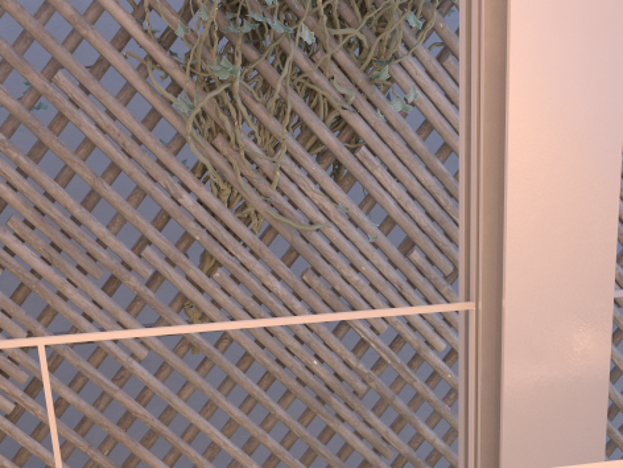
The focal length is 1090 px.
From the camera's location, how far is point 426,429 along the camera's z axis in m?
3.13

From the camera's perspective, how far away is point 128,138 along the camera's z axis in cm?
283

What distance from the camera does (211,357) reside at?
9.55ft

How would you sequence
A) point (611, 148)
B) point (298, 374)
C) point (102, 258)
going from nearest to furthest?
1. point (611, 148)
2. point (102, 258)
3. point (298, 374)

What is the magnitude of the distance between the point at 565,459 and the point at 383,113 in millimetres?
1716

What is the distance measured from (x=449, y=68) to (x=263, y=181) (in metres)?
0.57

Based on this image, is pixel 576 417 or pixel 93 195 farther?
pixel 93 195

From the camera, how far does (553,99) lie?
1419 mm

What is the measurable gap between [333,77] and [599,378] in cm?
154

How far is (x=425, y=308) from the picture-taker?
1.49 meters

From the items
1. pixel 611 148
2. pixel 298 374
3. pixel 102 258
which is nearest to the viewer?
pixel 611 148

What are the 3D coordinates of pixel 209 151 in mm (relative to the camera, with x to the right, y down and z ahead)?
(-247, -178, 2896)

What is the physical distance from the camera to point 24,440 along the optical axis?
2.74 metres

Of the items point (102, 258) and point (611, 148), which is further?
point (102, 258)

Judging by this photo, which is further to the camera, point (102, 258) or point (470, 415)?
point (102, 258)

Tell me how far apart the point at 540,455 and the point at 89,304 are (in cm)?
161

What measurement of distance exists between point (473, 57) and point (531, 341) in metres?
0.35

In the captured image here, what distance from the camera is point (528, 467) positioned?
143 centimetres

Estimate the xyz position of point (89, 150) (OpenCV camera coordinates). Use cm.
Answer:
(-53, -18, 286)

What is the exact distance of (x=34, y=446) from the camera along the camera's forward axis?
2753mm

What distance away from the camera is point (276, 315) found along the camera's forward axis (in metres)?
2.97

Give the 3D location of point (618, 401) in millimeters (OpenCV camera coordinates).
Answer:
(933, 481, 3349)

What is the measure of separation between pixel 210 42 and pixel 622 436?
5.32 ft
